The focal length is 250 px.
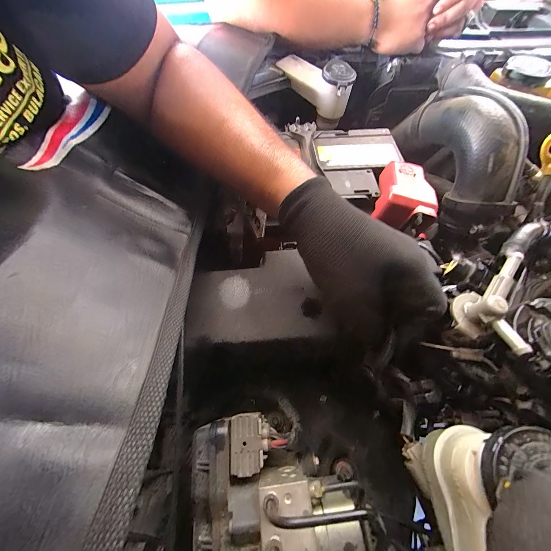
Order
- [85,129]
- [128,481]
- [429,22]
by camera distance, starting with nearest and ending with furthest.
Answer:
[128,481], [85,129], [429,22]

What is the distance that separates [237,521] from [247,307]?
0.16m

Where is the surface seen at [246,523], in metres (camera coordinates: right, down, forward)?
(-0.020, 0.171, 0.169)

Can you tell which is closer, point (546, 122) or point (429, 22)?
point (546, 122)

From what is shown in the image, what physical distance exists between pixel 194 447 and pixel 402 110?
62.6cm

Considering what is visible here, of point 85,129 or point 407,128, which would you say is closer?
point 85,129

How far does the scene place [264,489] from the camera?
0.575ft

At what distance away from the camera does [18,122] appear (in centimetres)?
18.2

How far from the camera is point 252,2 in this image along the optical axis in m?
0.40

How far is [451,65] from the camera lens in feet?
1.39

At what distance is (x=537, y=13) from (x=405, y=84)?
62.4 cm

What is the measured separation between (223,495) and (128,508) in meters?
0.11

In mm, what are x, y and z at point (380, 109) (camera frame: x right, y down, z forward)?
(211, -333, 491)

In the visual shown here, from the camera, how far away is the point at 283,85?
42.1 centimetres

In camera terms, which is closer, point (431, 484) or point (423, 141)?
point (431, 484)

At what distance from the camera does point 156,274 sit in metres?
0.17

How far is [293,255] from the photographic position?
276mm

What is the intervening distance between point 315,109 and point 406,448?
0.48 metres

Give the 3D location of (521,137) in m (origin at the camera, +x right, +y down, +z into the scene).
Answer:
(0.294, -0.165, 0.294)

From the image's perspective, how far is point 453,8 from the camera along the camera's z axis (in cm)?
40.8

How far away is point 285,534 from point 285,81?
56.4 cm

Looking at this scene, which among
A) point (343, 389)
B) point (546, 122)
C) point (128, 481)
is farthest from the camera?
point (546, 122)

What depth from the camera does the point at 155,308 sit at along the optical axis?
0.510 feet
